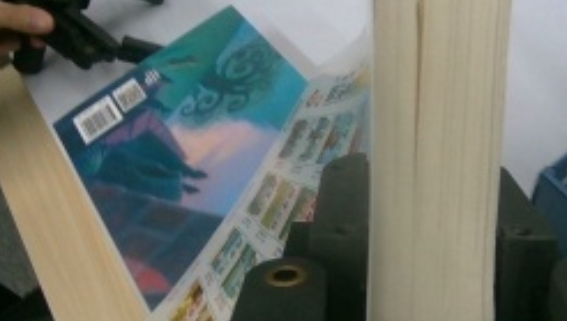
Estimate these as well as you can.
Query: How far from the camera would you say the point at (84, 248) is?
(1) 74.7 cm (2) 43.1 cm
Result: (2)
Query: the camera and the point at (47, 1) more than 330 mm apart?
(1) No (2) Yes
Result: (2)
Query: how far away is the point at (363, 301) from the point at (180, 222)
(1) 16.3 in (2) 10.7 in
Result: (2)
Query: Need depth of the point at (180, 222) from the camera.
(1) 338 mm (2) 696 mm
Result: (1)
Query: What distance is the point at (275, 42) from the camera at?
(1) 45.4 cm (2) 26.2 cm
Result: (1)
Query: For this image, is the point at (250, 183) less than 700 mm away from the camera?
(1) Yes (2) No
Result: (1)
